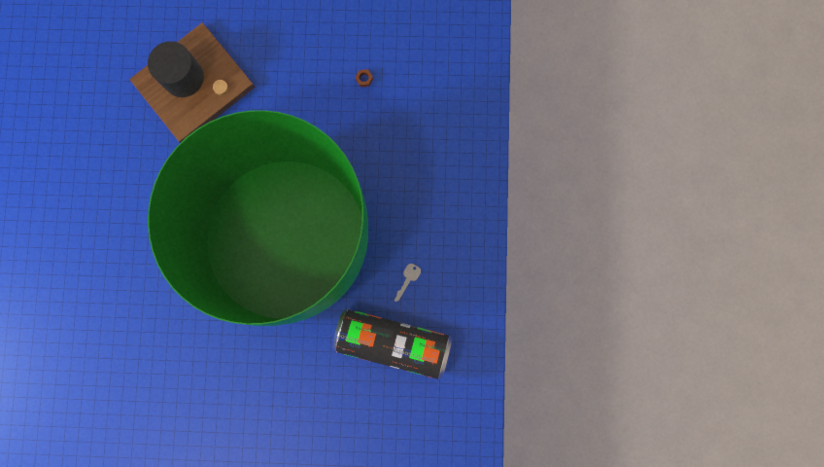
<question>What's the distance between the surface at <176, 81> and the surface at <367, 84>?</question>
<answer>0.233 m.</answer>
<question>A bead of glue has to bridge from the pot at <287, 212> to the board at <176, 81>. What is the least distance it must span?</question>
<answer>0.077 m.</answer>
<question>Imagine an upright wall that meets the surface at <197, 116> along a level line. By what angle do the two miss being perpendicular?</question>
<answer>0 deg.</answer>
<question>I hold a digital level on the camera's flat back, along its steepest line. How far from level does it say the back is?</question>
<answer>8 deg.</answer>
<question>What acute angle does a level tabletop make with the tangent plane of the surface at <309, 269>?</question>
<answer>0 deg.</answer>
